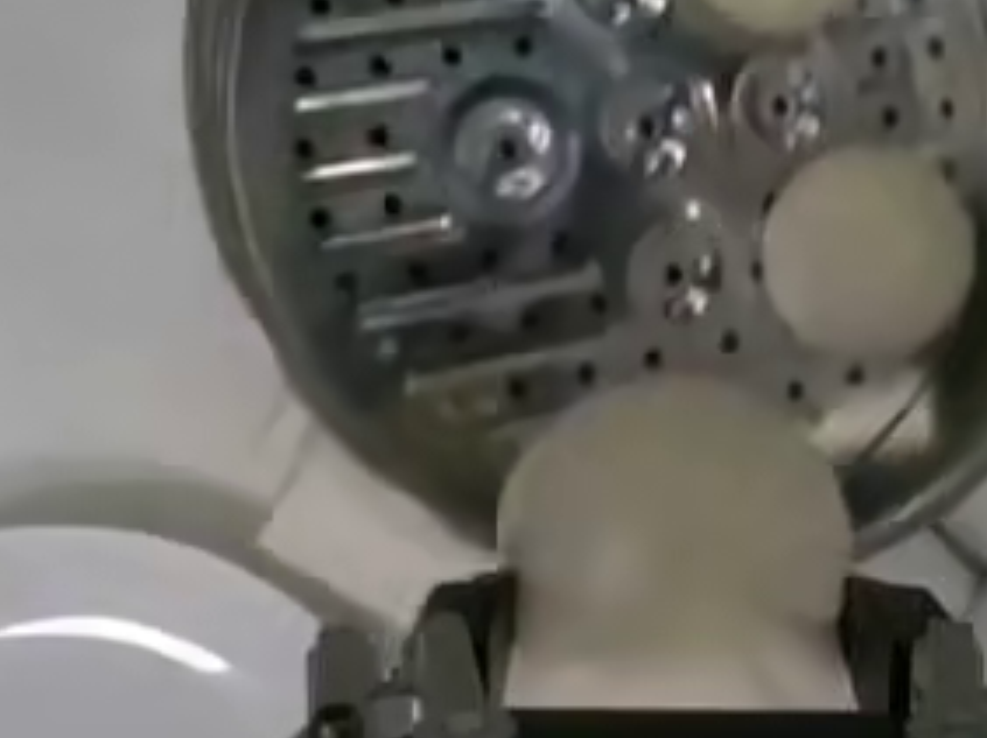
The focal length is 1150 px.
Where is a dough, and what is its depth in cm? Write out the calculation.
Location: (869, 229)
Edge pixels: (764, 255), (974, 255)
Span in the image = 974 − 764 = 210 px
Actual span ≈ 7.2 cm
Depth = focal length × actual span ÷ span in the image = 1150 × 7.2 ÷ 210 = 39.4 cm
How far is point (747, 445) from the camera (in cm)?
23.5
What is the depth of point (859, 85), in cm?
42.6
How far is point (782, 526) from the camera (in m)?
0.231
